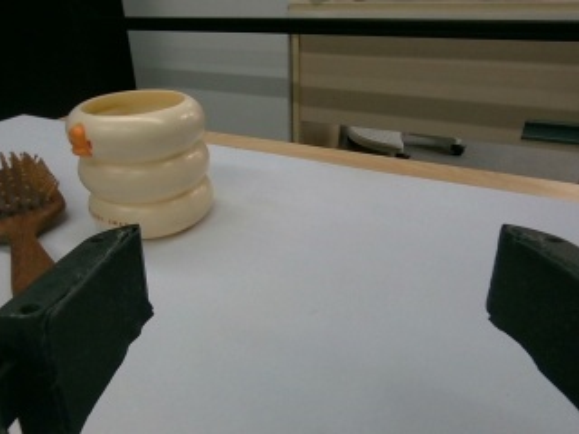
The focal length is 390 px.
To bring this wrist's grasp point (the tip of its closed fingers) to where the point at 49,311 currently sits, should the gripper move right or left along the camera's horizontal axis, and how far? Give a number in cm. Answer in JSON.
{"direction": "left", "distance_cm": 4.3}

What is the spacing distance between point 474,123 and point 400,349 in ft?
4.29

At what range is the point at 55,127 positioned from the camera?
1.884ft

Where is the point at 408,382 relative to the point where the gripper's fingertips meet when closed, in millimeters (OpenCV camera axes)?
(53, 77, 87)

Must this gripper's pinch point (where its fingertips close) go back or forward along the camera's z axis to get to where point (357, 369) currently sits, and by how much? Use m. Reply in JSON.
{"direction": "forward", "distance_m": 0.094}

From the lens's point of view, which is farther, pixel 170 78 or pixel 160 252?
pixel 170 78

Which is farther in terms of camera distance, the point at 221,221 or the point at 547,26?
the point at 547,26

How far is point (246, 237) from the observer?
315 mm

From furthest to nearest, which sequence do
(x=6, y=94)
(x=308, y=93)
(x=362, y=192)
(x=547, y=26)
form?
(x=308, y=93) > (x=6, y=94) > (x=547, y=26) > (x=362, y=192)

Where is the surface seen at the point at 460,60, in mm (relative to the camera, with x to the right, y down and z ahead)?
(540, -495, 1247)

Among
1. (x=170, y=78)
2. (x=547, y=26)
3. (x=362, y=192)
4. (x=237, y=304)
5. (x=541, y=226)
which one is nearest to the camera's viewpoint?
(x=237, y=304)

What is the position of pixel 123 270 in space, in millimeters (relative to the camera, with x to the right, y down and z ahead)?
(-35, 11, 82)

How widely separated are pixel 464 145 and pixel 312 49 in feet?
3.62

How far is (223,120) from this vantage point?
1.70 meters

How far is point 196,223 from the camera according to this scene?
13.20 inches

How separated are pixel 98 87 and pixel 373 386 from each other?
156.5 cm

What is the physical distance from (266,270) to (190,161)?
10.3 cm

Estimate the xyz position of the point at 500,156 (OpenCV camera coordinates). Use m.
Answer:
(1.066, -0.306, 2.002)

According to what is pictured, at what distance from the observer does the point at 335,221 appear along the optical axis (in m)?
0.34

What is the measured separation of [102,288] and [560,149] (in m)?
1.51

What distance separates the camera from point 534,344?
8.6 centimetres

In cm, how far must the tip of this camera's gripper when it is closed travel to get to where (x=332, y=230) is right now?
21.2

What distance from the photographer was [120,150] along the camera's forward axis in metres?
0.27

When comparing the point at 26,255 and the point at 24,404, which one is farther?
the point at 26,255

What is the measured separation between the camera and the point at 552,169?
186.7 cm

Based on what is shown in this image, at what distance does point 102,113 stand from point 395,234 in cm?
25.6

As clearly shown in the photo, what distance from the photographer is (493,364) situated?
20.8 centimetres
